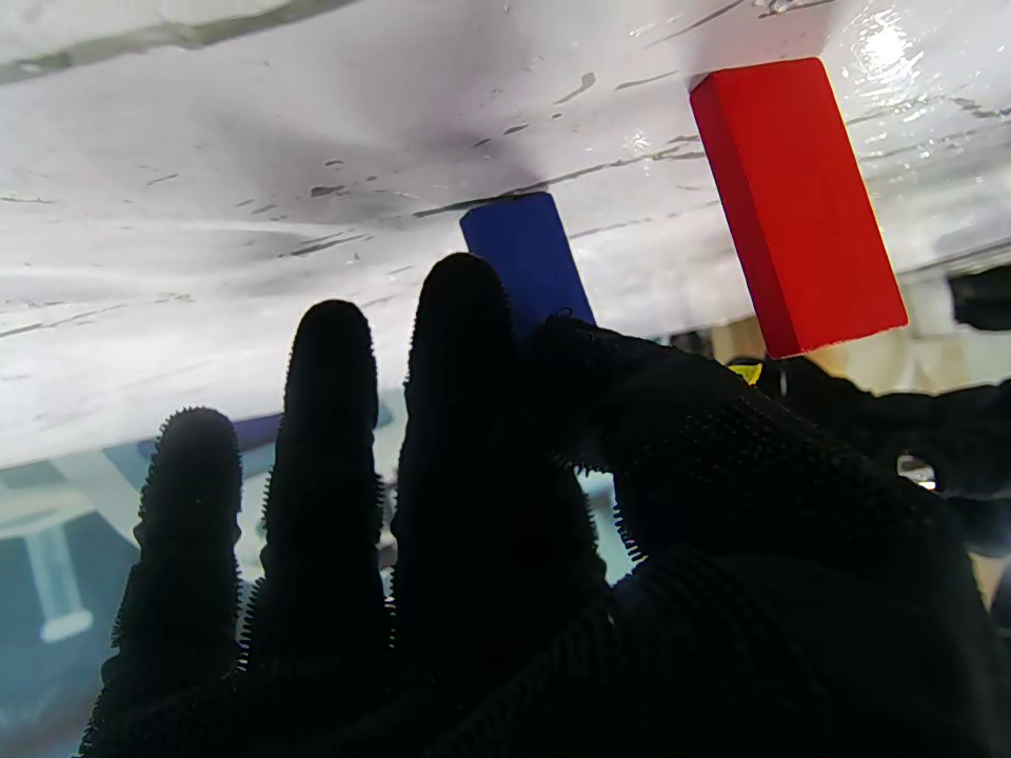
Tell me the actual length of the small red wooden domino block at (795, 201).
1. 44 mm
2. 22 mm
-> 1
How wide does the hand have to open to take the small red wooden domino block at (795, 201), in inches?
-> 0.8 in
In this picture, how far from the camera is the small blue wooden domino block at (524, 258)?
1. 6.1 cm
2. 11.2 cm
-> 2
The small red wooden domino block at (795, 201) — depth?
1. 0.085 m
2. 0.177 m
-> 1
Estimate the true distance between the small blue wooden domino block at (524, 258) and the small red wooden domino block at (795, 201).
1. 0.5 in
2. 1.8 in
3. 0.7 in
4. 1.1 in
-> 2
